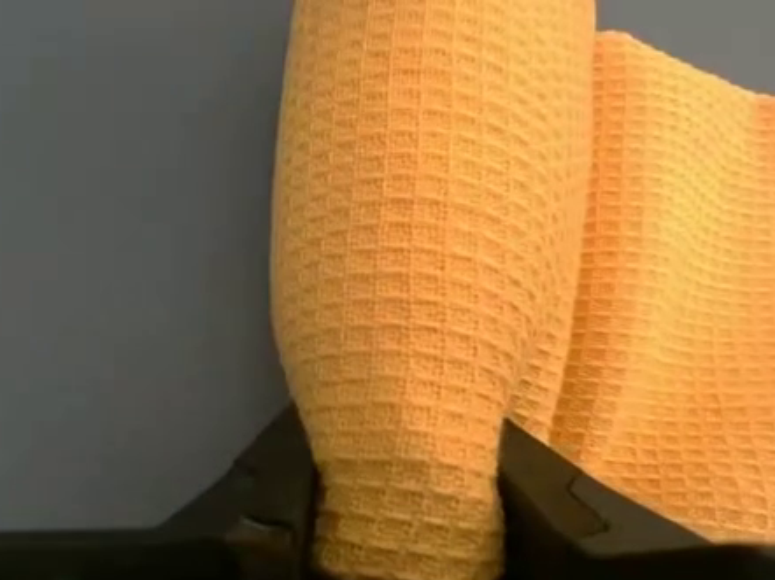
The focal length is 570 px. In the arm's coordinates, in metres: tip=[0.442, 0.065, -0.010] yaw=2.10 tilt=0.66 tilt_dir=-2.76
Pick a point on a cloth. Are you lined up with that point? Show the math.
Cloth: at (686, 202)
Spot straight below the gripper: (394, 414)
Gap right in the image: about 0.065 m
Gap up in the image: about 0.046 m
Image right, in the arm's axes = (cos(yaw), sin(yaw)) = (cos(2.10), sin(2.10)) = (-0.505, 0.863)
Image up, in the arm's axes = (-sin(yaw), cos(yaw)) = (-0.863, -0.505)
Move = gap right * image right + gap up * image up = 0.065 * (-0.505, 0.863) + 0.046 * (-0.863, -0.505) = (-0.073, 0.033) m
Goal = tip + move = (0.442, 0.065) + (-0.073, 0.033) = (0.369, 0.098) m
Length of the move = sqrt((-0.073)^2 + 0.033^2) = 0.080 m
Lined up (within 0.02 m)? 0.080 >= 0.02, so no
